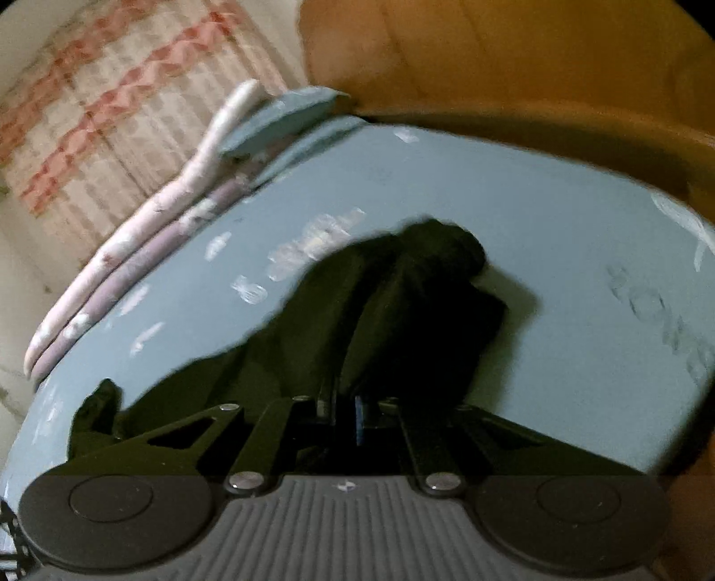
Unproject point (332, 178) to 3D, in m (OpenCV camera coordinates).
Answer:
(-0.026, -0.240, 0.588)

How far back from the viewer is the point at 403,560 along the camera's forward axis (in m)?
0.038

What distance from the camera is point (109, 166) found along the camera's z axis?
1917 mm

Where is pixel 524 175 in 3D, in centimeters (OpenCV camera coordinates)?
(18.0, -13.4, 28.4)

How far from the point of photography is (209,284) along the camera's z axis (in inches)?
21.37

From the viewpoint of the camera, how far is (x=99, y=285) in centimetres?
104.7

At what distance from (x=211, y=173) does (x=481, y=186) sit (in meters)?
0.935

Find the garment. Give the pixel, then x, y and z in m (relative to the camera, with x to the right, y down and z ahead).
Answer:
(402, 304), at (0.026, -0.002, 0.152)

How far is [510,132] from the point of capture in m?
0.350

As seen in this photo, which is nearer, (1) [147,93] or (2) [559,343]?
(2) [559,343]

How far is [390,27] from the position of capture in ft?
1.443

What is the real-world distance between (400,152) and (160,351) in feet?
1.663

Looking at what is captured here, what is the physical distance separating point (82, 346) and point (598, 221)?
1453 millimetres

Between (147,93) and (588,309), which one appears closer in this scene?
(588,309)

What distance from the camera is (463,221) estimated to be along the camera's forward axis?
28.9 cm

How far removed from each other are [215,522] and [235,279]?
1.582 feet

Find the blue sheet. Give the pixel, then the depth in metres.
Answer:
[559, 250], 0.202 metres

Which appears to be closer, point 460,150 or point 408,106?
point 460,150

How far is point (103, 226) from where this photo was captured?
2.150m
